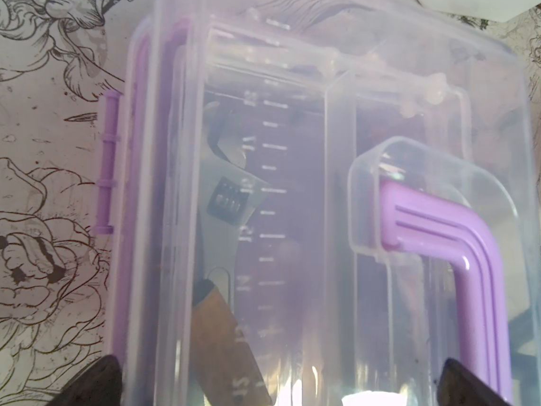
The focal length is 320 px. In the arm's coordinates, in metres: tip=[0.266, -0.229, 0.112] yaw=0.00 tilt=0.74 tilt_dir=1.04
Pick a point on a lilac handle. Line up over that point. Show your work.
Lilac handle: at (439, 239)
Spot straight below the gripper: (209, 313)
Gap right in the picture ~ 0.041 m
Gap up in the picture ~ 0.038 m
Picture right, in the arm's axes = (cos(yaw), sin(yaw)) = (cos(0.00), sin(0.00)) = (1.000, 0.000)
Picture up, in the arm's axes = (-sin(yaw), cos(yaw)) = (0.000, 1.000)
Move = gap right * picture right + gap up * picture up = 0.041 * (1.000, 0.000) + 0.038 * (0.000, 1.000) = (0.041, 0.038) m
New position = tip + move = (0.266, -0.229) + (0.041, 0.038) = (0.307, -0.191) m
Distance to move = sqrt(0.041**2 + 0.038**2) = 0.056 m
Lined up before the move (within 0.02 m)? 0.056 >= 0.02, so no
